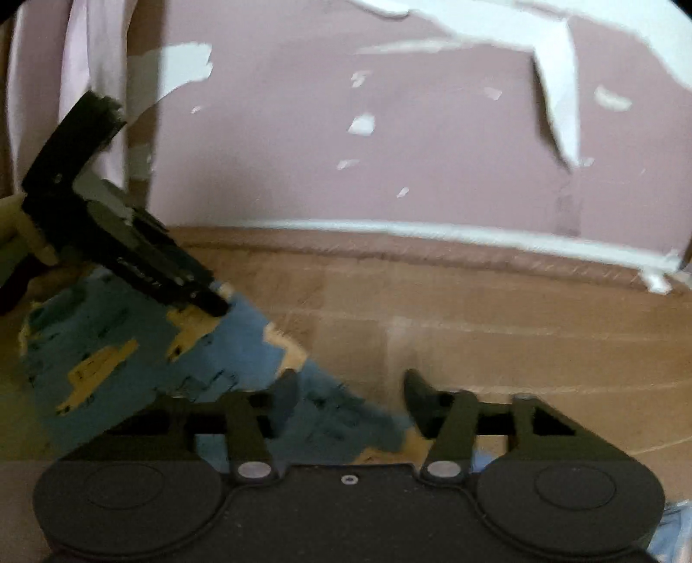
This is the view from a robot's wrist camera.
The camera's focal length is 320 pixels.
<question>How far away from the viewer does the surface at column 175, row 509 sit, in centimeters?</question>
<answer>4.0 cm</answer>
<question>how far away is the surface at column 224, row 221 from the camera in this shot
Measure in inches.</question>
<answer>15.8 in</answer>
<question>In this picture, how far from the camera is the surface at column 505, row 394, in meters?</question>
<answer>0.198 m</answer>
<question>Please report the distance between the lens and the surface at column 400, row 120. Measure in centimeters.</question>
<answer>31.8 cm</answer>
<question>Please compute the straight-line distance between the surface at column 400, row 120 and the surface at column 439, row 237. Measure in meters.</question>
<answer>0.142 m</answer>
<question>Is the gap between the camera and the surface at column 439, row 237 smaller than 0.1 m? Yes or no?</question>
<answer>No</answer>
